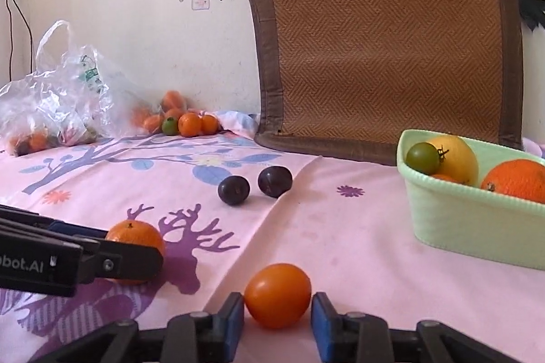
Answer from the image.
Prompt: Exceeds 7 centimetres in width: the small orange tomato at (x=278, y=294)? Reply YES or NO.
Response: NO.

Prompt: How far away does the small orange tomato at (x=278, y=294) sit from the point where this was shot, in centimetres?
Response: The camera is 13.5 centimetres from the small orange tomato at (x=278, y=294).

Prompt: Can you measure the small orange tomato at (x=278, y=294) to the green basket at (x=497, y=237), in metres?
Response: ~0.156 metres

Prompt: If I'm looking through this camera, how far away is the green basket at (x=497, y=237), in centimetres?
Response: Close to 18.9 centimetres.

